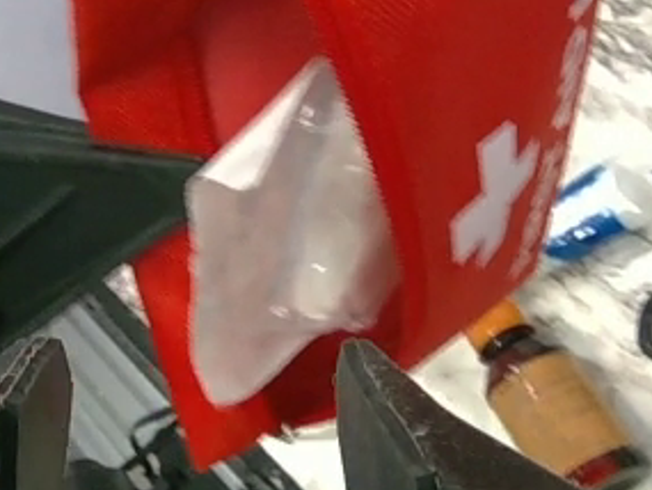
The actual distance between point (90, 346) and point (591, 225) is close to 450 millimetres.
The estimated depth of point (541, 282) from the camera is 458 millimetres.
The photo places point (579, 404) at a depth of 399 millimetres.
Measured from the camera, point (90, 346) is 726 millimetres away.
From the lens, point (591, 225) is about 417 millimetres away.
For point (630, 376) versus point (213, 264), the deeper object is point (630, 376).
